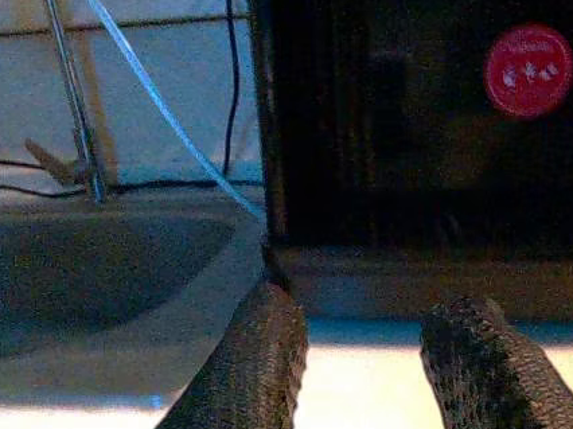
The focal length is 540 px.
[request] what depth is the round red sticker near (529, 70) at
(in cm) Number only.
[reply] 29.9
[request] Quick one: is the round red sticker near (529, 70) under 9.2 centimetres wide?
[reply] yes
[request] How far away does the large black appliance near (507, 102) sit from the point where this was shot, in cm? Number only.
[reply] 30.7
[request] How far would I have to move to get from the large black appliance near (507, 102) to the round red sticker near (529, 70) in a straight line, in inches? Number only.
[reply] 0.8
